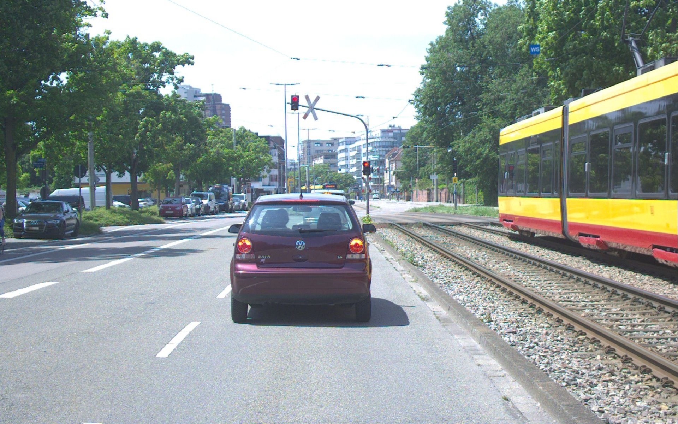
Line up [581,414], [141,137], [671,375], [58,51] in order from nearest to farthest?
[581,414]
[671,375]
[58,51]
[141,137]

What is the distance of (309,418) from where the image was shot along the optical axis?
319 inches

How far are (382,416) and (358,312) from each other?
5326mm

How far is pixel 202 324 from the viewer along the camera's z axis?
45.1ft

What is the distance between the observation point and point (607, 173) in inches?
937

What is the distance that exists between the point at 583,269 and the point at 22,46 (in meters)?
25.0

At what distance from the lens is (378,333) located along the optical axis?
12.9 meters

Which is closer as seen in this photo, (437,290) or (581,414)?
(581,414)

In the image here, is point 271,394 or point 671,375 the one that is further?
point 671,375

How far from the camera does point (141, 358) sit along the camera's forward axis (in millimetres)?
10952

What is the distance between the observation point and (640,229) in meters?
21.0

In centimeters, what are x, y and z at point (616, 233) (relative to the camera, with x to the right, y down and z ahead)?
(530, 49, 2293)

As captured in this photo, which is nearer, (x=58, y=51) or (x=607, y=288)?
(x=607, y=288)

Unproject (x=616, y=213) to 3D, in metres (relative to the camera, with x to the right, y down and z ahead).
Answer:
(5.29, 0.10, 22.86)

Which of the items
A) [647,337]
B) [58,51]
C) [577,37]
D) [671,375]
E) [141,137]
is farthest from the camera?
[141,137]

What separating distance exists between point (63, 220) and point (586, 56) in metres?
22.1

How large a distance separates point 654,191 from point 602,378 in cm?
1079

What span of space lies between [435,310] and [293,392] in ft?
21.7

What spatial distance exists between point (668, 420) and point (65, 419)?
13.1ft

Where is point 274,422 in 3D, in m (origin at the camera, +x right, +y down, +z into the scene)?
(-0.41, 1.40, 7.94)

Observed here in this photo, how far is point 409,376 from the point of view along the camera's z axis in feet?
32.8

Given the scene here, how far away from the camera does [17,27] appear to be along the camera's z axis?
42.7 m

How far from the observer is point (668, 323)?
1402cm
